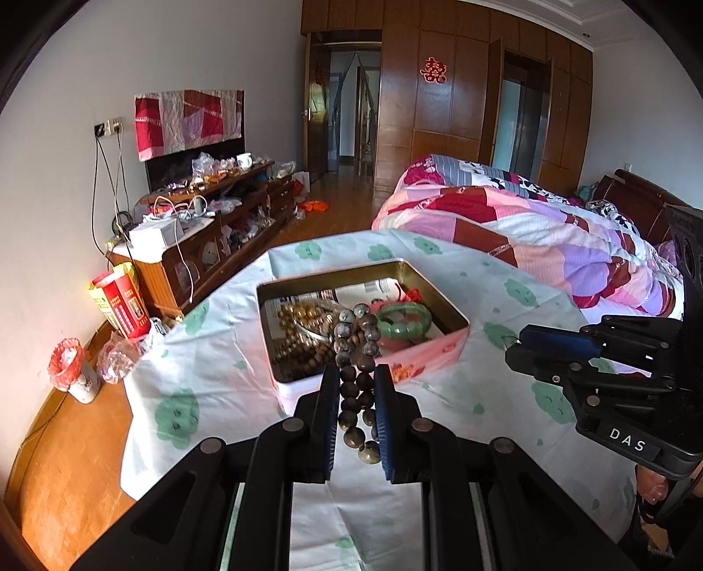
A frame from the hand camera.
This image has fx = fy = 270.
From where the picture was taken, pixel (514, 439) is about 19.6 cm away.
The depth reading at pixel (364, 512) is 15.1 cm.
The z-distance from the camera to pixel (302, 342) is 26.3 cm.
